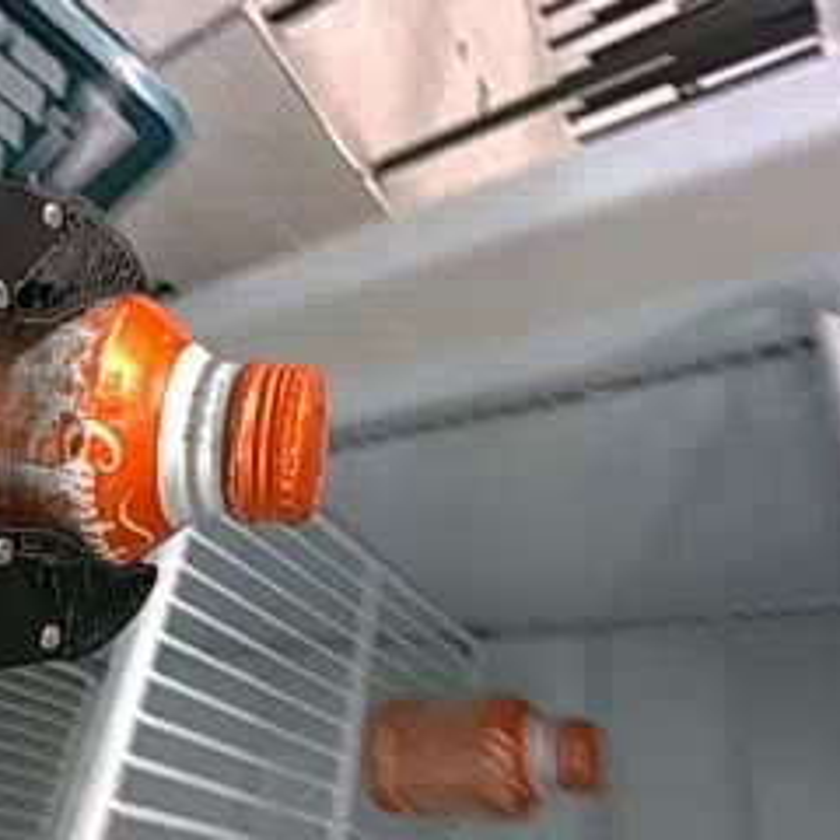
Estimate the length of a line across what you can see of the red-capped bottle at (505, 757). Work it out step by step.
Actual size ≈ 13.1 cm
Edges: (365, 757), (603, 757)
Size in the image = 603 − 365 = 238 px
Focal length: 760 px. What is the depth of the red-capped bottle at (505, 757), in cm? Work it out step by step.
Distance = focal length × actual size / size in the image = 760 × 13.1 / 238 = 41.8 cm
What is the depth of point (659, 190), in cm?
25.9
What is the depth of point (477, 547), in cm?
48.4
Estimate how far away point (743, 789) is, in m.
0.491
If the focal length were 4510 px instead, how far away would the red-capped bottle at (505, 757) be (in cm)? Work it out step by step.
Distance = focal length × actual size / size in the image = 4510 × 13.1 / 238 = 248.2 cm
